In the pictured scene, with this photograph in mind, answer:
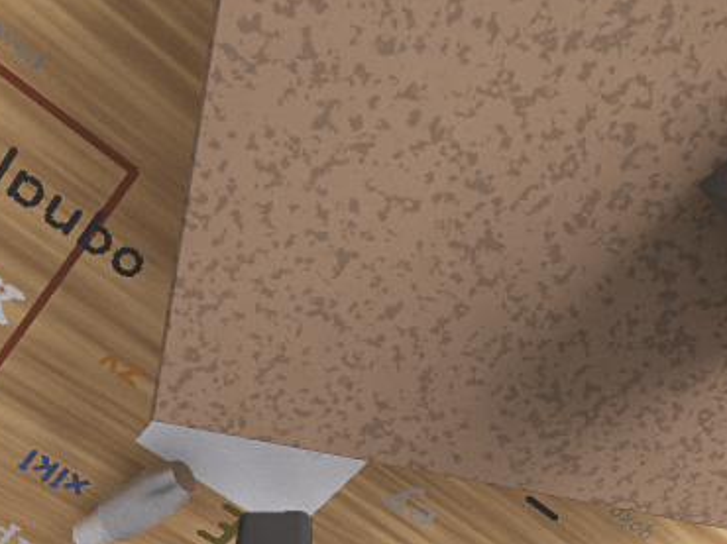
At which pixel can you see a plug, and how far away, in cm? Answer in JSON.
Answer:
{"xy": [136, 505], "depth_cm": 17.4}

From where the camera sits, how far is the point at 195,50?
0.149 m

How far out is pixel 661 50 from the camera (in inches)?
4.04

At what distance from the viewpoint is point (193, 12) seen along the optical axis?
146mm

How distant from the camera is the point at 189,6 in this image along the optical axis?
0.146 meters

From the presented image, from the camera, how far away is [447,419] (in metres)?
0.123

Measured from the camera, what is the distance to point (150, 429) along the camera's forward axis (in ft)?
0.599

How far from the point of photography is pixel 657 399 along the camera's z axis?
0.409 feet

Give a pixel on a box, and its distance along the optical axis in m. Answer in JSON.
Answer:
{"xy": [543, 177], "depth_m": 0.108}

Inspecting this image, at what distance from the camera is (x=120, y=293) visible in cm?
16.7
